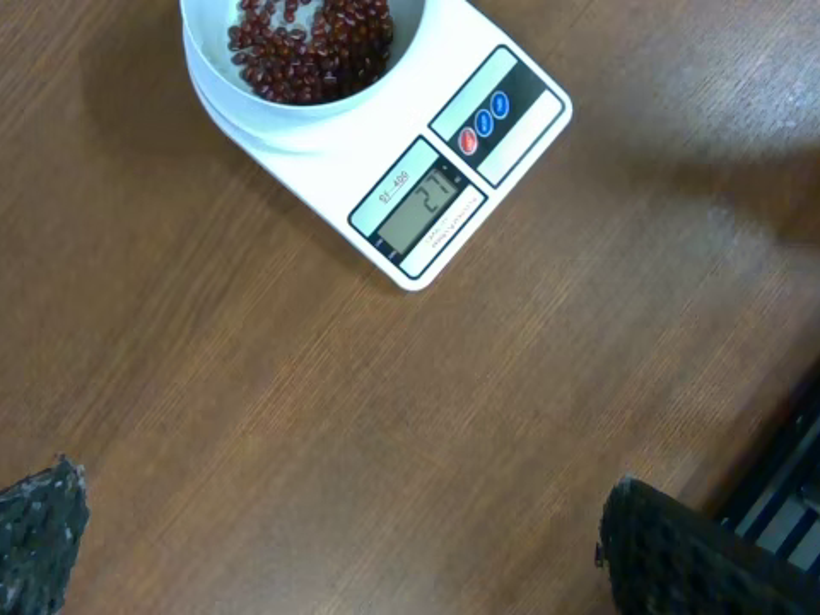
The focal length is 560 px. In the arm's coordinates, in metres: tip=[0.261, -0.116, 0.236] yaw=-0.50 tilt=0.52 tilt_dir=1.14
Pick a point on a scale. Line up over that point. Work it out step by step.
Scale: pixel (404, 163)
Going straight down, the gripper lands at: (365, 388)
Offset right in the picture ≈ 0.022 m
Offset up in the picture ≈ 0.134 m
Picture right, in the arm's axes = (cos(yaw), sin(yaw)) = (cos(-0.50), sin(-0.50)) = (0.878, -0.479)
Picture up, in the arm's axes = (-sin(yaw), cos(yaw)) = (0.479, 0.878)
Move = offset right × picture right + offset up × picture up = 0.022 × (0.878, -0.479) + 0.134 × (0.479, 0.878) = (0.084, 0.107) m
Target = tip + move = (0.261, -0.116) + (0.084, 0.107) = (0.345, -0.009) m
Length of the move = √(0.084² + 0.107²) = 0.136 m
Lined up before the move (within 0.02 m)? 0.136 ≥ 0.02, so no
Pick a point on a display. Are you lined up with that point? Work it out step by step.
Display: pixel (426, 202)
Going straight down, the gripper lands at: (365, 388)
Offset right in the picture ≈ 0.035 m
Offset up in the picture ≈ 0.111 m
Picture right, in the arm's axes = (cos(yaw), sin(yaw)) = (cos(-0.50), sin(-0.50)) = (0.878, -0.479)
Picture up, in the arm's axes = (-sin(yaw), cos(yaw)) = (0.479, 0.878)
Move = offset right × picture right + offset up × picture up = 0.035 × (0.878, -0.479) + 0.111 × (0.479, 0.878) = (0.084, 0.081) m
Target = tip + move = (0.261, -0.116) + (0.084, 0.081) = (0.345, -0.035) m
Length of the move = √(0.084² + 0.081²) = 0.117 m
Lined up (within 0.02 m)? 0.117 ≥ 0.02, so no
